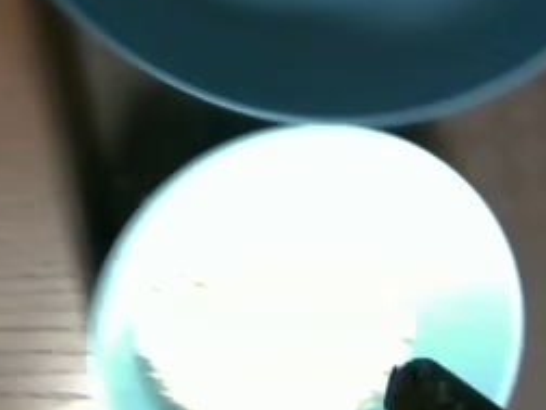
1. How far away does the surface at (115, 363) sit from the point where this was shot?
20.7cm
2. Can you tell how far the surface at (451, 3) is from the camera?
21.8cm
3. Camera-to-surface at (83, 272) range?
22.6cm
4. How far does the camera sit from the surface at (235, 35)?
20.8cm
